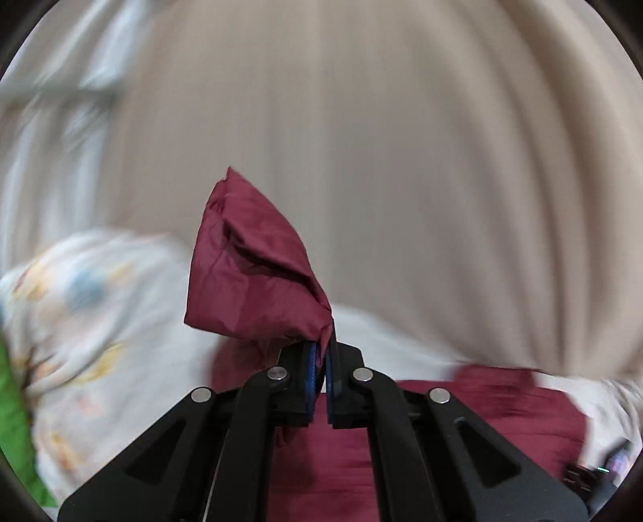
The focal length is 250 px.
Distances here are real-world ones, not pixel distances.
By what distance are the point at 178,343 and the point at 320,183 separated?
12.58 inches

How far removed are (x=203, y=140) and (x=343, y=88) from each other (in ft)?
0.745

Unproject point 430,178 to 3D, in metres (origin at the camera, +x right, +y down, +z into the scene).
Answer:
(0.129, -0.098, 0.262)

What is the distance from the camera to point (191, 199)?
369 millimetres

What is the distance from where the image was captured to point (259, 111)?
291mm

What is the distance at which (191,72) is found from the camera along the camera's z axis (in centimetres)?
27.7

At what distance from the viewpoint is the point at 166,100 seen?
0.996 ft

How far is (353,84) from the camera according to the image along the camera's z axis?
0.250 m

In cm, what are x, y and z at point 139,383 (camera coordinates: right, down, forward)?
(-25.9, 17.4, 24.9)

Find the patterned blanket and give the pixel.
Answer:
(100, 321)

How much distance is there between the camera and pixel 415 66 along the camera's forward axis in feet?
0.714

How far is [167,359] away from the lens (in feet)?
0.979

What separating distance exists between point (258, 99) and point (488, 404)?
1.816 ft

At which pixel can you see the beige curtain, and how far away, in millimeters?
[401, 161], 268 millimeters

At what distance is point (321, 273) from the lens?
361 mm

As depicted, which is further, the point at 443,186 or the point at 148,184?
the point at 148,184

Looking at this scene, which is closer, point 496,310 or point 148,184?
point 496,310

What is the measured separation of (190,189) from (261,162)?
14.2 cm

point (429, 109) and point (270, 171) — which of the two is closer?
point (429, 109)
